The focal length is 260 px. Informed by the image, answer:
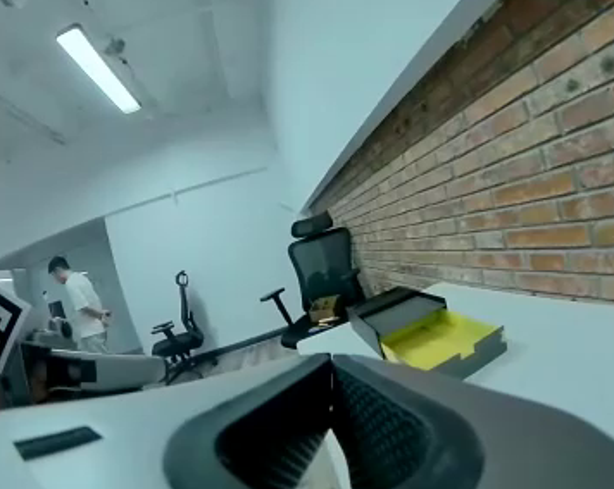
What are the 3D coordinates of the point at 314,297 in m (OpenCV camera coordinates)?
(0.054, 0.390, 1.920)

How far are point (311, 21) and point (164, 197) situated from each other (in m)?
2.803

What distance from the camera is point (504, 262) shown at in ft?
2.000

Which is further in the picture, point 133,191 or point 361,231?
point 133,191

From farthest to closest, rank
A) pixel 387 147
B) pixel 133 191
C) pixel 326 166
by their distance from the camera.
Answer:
pixel 133 191 > pixel 326 166 > pixel 387 147

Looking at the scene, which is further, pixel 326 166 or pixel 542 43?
pixel 326 166

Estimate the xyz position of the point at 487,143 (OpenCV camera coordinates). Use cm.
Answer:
(46.2, -25.8, 54.8)

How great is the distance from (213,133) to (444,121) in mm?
3166

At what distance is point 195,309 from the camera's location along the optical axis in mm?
3104

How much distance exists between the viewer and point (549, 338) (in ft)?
1.197

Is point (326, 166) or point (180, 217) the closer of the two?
point (326, 166)

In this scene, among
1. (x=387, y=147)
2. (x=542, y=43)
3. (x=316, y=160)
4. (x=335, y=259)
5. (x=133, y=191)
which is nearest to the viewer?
(x=542, y=43)

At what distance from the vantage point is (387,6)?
51.2cm

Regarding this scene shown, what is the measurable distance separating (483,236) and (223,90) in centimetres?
335.9

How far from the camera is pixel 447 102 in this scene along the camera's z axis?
2.049ft

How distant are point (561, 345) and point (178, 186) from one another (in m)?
3.579

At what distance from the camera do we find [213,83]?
2.716 metres

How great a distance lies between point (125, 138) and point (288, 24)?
291.1 cm

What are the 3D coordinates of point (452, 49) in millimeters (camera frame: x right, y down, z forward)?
(382, -525, 522)

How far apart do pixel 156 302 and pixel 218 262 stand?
3.105 ft

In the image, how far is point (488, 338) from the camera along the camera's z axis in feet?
1.302

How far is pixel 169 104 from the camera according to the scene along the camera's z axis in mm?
2858

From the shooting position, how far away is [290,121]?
6.745ft
